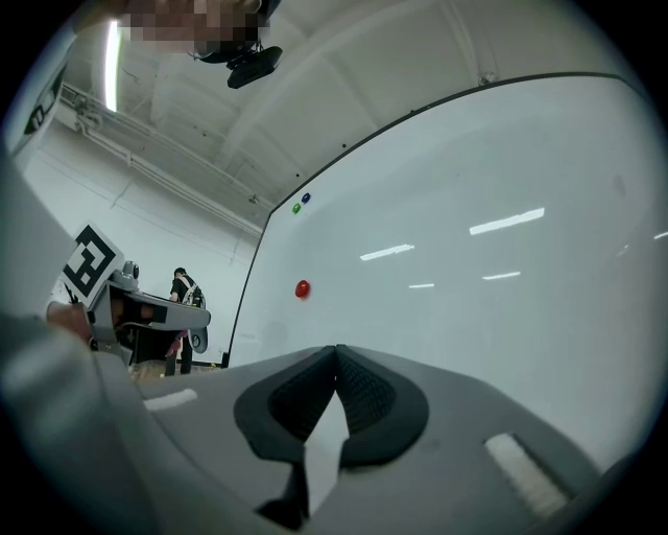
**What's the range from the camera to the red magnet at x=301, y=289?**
Somewhere near 0.249 m.

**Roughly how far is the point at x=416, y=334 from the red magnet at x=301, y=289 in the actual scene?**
Roughly 0.180 m.

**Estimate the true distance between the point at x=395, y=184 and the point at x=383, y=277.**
I get 0.136 m.

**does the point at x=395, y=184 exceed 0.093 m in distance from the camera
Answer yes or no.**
yes

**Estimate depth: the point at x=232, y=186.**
Roughly 2.406 m.

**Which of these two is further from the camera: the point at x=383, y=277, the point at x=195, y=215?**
The point at x=195, y=215 is the farther one.

